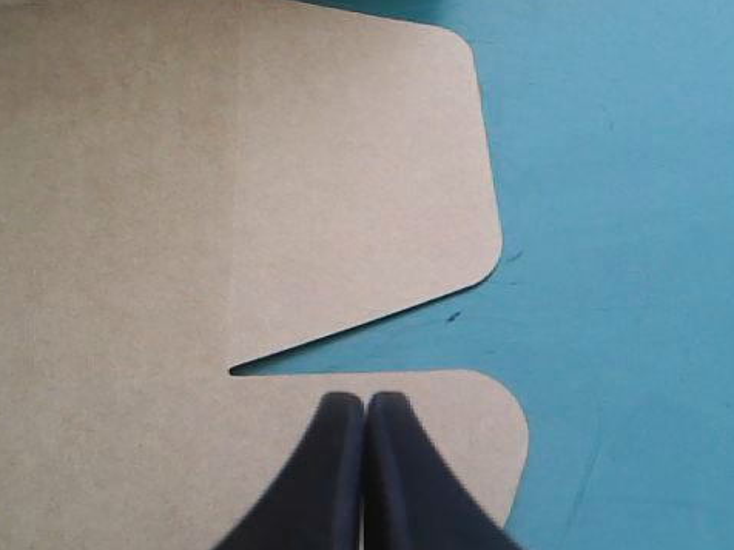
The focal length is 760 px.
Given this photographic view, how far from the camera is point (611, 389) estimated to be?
0.837 ft

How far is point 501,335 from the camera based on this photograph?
10.37 inches

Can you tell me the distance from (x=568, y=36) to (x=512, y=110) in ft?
0.154

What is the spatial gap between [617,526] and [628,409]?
0.122 ft

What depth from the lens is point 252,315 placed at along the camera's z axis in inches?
10.26

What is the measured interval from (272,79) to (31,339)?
0.443ft

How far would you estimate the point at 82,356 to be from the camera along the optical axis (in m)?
0.256

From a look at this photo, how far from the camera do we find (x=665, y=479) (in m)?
0.243

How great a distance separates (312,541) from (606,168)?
9.66 inches

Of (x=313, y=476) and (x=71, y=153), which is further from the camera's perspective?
(x=71, y=153)

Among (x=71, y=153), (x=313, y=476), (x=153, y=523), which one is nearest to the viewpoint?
(x=313, y=476)

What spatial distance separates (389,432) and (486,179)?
7.84 inches

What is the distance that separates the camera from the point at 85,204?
281 mm

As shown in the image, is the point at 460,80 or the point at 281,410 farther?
the point at 460,80

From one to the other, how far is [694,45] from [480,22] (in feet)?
0.292

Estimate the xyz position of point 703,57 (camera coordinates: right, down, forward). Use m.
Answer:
(0.139, -0.090, 0.316)

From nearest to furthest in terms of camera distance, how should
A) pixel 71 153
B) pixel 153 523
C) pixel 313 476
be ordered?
pixel 313 476 < pixel 153 523 < pixel 71 153

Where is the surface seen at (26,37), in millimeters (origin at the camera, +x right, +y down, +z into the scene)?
(-143, -100, 317)

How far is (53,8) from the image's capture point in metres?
0.325

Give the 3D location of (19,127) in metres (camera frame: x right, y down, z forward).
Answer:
(-0.136, -0.058, 0.297)

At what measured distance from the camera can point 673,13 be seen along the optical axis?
0.327m

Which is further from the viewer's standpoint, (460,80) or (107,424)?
(460,80)

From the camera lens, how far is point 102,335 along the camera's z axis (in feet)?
0.851
